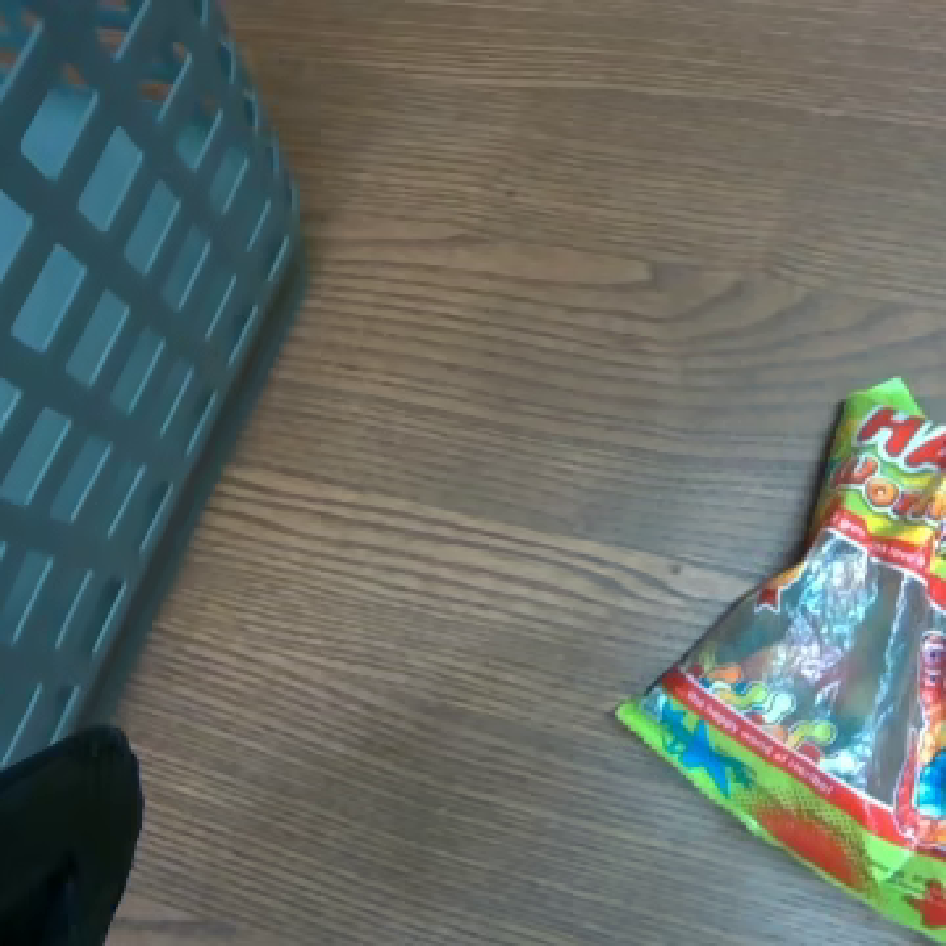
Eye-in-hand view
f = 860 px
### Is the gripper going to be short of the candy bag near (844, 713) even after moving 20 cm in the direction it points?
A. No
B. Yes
A.

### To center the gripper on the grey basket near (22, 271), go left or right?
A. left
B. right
A.

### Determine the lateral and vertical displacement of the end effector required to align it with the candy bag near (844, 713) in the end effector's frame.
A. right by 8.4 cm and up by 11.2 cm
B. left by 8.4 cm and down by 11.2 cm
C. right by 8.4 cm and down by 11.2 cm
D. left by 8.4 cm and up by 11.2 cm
C.

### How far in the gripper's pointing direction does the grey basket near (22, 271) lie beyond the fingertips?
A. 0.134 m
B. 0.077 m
A.

